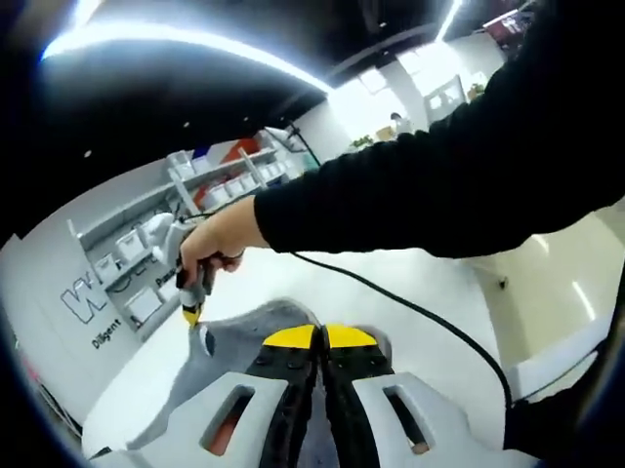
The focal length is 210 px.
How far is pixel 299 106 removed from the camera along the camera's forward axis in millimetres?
4739

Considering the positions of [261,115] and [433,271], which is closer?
[433,271]

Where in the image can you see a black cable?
[410,305]

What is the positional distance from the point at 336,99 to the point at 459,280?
18.953 feet

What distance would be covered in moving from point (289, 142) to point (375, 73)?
14.046 ft

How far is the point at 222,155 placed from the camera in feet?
13.019

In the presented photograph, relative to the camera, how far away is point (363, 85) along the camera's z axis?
423.7 centimetres

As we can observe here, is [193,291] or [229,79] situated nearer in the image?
[193,291]

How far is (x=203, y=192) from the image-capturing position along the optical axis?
3.137 m

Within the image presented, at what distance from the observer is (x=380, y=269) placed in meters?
0.296

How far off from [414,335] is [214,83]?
3.388 metres

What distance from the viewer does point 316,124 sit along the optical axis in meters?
5.178

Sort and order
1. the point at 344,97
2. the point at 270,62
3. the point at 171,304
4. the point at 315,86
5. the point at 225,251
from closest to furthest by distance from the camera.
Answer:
the point at 225,251, the point at 171,304, the point at 270,62, the point at 315,86, the point at 344,97

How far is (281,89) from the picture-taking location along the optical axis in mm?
3544

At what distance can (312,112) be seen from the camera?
16.760ft

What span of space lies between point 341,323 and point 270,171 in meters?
4.134

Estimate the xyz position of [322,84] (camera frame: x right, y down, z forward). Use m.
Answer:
(0.151, -3.378, 3.831)

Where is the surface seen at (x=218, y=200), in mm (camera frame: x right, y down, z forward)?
(-1408, -473, 2736)
